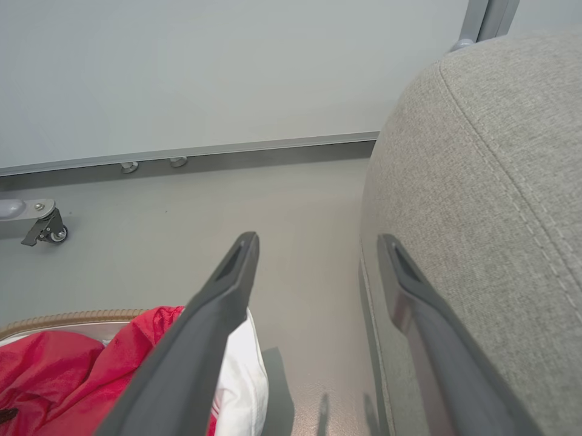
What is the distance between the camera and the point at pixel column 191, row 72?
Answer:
About 19.4 inches.
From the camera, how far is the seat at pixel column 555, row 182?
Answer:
About 4.9 inches.
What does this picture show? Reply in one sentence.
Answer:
A gripper with two dark fingers points down at a grey floor, between a container of red and white fabric on the left and a grey upholstered piece of furniture on the right, with a pale panel behind.
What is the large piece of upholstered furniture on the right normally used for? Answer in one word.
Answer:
Sitting
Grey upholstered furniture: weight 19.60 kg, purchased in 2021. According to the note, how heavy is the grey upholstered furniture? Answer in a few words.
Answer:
19.60 kg
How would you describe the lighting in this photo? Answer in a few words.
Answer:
Bright, even and soft
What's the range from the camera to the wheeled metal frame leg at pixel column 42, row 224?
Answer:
About 21.7 inches.
